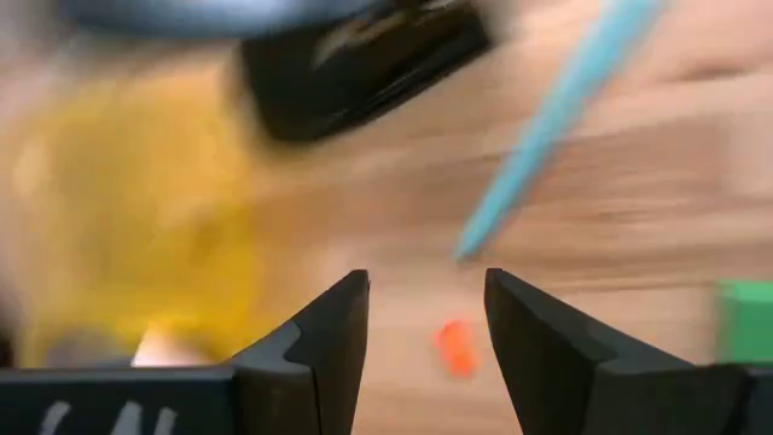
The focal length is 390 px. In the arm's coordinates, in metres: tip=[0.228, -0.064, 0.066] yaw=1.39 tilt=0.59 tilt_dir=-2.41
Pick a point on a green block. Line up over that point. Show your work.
Green block: at (744, 343)
Spot straight below the gripper: (502, 252)
Error right in the picture ≈ 0.092 m
Error up in the picture ≈ -0.032 m
Picture right, in the arm's axes = (cos(yaw), sin(yaw)) = (cos(1.39), sin(1.39)) = (0.180, 0.984)
Picture up, in the arm's axes = (-sin(yaw), cos(yaw)) = (-0.984, 0.180)
Move = error right · picture right + error up · picture up = 0.092 · (0.180, 0.984) + (-0.032) · (-0.984, 0.180) = (0.048, 0.085) m
New position = tip + move = (0.228, -0.064) + (0.048, 0.085) = (0.276, 0.021) m
Distance to move = √(0.048² + 0.085²) = 0.098 m
Lined up already (within 0.02 m)? 0.098 ≥ 0.02, so no
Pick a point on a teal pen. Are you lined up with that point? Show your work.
Teal pen: at (602, 52)
Spot straight below the gripper: (502, 252)
Error right in the picture ≈ 0.042 m
Error up in the picture ≈ 0.090 m
Picture right, in the arm's axes = (cos(yaw), sin(yaw)) = (cos(1.39), sin(1.39)) = (0.180, 0.984)
Picture up, in the arm's axes = (-sin(yaw), cos(yaw)) = (-0.984, 0.180)
Move = error right · picture right + error up · picture up = 0.042 · (0.180, 0.984) + 0.090 · (-0.984, 0.180) = (-0.081, 0.058) m
New position = tip + move = (0.228, -0.064) + (-0.081, 0.058) = (0.147, -0.006) m
Distance to move = √((-0.081)² + 0.058²) = 0.100 m
Lined up (within 0.02 m)? 0.100 ≥ 0.02, so no
